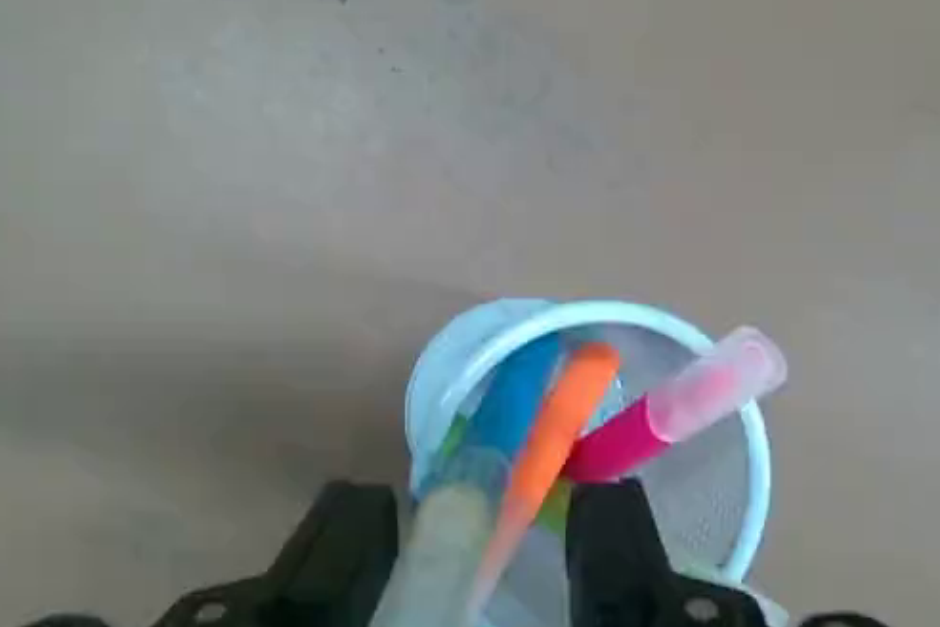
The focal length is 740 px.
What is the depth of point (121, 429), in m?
0.237
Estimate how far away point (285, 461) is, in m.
0.249
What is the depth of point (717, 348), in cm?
19.6
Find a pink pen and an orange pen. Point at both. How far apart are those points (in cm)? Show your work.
Pink pen: pixel (742, 369), depth ≈ 18.7 cm
Orange pen: pixel (585, 379), depth ≈ 19.3 cm
Offset across the image ≈ 3.9 cm
Depth offset = 19.3 - 18.7 = 0.6 cm
Straight-line distance = √(offset across the image² + depth offset²) = √(3.9² + 0.6²) = 3.9 cm
